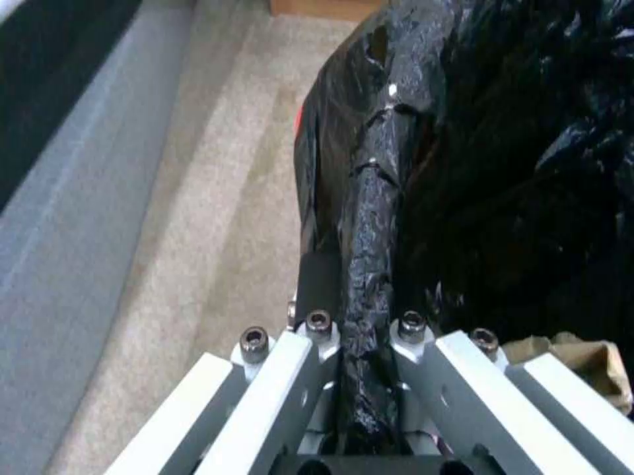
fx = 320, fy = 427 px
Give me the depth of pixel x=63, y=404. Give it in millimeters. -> 411 mm
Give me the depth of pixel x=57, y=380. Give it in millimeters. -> 396 mm
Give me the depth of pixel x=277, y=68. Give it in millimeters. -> 718 mm
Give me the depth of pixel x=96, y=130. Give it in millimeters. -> 429 mm
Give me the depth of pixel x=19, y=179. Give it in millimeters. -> 348 mm
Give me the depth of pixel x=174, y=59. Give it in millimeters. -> 665 mm
